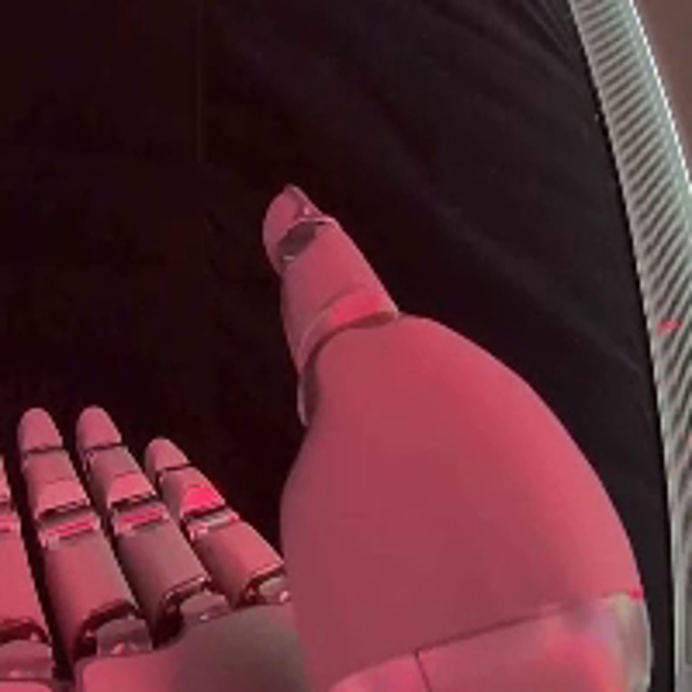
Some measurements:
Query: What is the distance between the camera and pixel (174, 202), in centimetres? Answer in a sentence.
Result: Pixel (174, 202) is at a depth of 51.0 cm.
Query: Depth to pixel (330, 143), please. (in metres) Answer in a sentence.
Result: Pixel (330, 143) has a depth from the camera of 0.638 m.
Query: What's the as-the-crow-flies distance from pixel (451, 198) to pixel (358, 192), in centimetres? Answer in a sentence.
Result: Going straight from pixel (451, 198) to pixel (358, 192) covers 17.7 cm.
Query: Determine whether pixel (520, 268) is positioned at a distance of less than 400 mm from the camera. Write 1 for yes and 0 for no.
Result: 0
